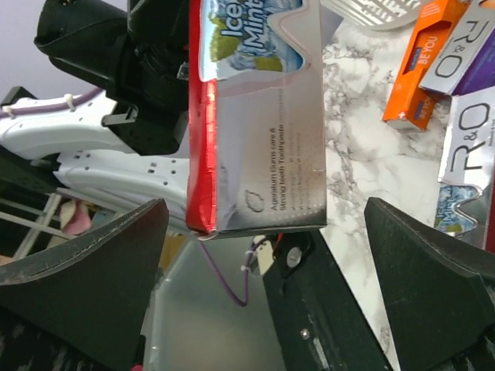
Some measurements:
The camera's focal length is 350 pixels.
fingertips to the Ice Mint box @ [257, 166] under 5 cm?
=> yep
